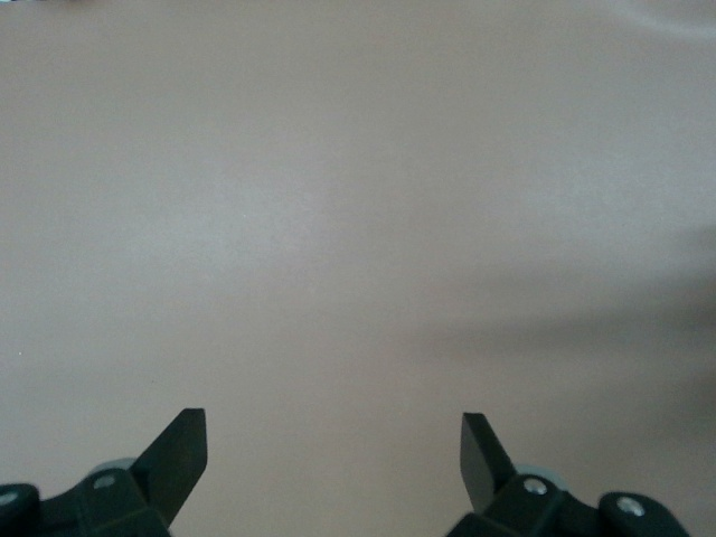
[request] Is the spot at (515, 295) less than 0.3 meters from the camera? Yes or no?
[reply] No.
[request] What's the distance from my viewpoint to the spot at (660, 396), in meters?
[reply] 0.590
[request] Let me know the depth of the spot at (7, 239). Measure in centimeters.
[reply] 61.1
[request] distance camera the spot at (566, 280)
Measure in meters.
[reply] 0.587
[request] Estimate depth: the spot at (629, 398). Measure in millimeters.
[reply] 592
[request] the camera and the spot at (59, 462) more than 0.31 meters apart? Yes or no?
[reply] Yes.
